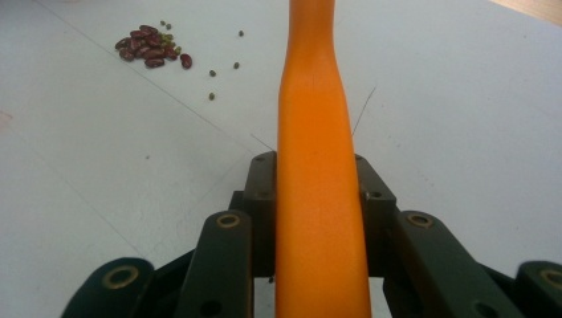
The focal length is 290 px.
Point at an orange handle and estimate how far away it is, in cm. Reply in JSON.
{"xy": [321, 263], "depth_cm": 6.9}
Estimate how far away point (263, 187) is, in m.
0.084
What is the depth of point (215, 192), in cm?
18.6
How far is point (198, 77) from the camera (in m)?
0.234
